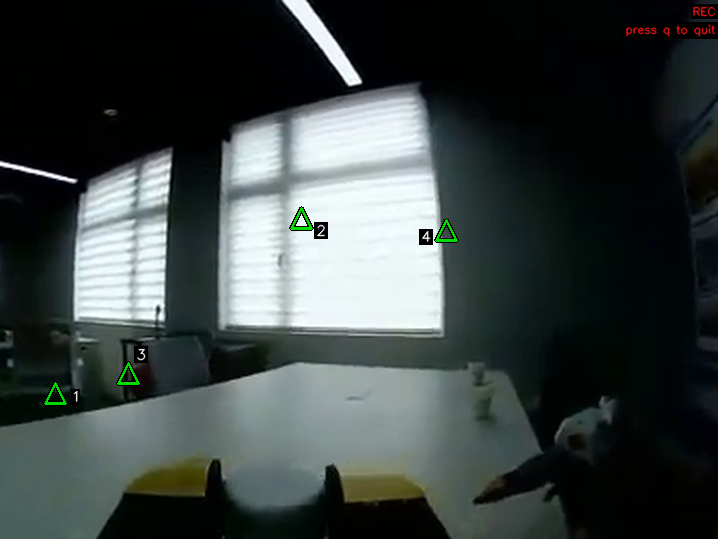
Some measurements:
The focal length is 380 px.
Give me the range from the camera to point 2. 9 ft.
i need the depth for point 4 8 ft.
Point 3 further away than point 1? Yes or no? Yes.
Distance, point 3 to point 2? 7 ft.
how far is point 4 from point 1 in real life 9 ft.
